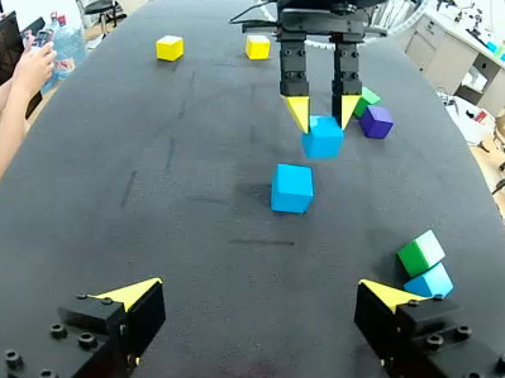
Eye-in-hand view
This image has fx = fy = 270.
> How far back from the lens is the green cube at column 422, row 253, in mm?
201
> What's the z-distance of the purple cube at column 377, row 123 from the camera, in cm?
29.8
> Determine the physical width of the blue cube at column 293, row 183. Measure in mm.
35
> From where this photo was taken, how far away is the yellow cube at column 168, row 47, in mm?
343
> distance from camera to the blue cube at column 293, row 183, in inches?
8.8
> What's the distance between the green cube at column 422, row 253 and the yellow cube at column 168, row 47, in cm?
41.2
